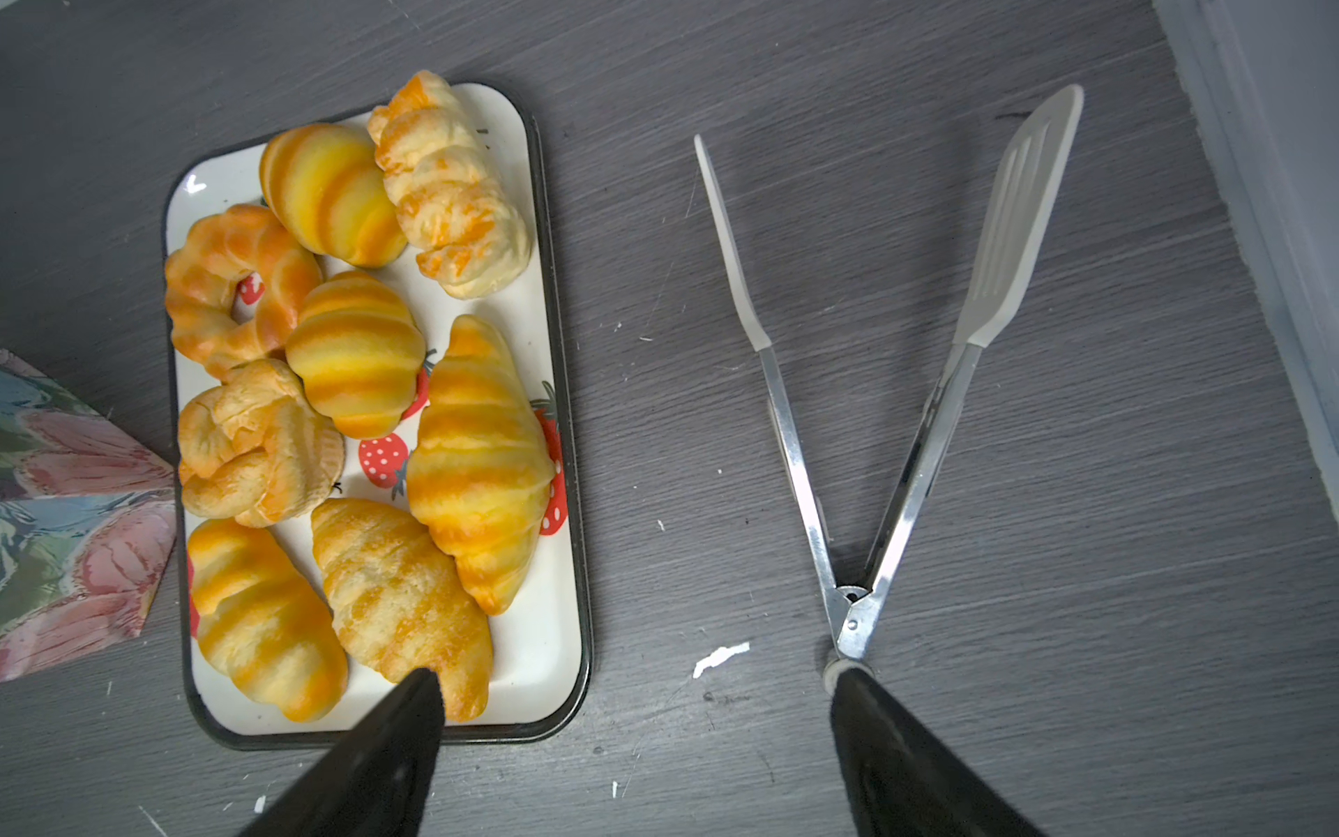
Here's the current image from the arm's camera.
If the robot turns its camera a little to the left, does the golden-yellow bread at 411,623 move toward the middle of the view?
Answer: yes
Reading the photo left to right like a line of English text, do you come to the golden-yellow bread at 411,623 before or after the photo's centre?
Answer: before
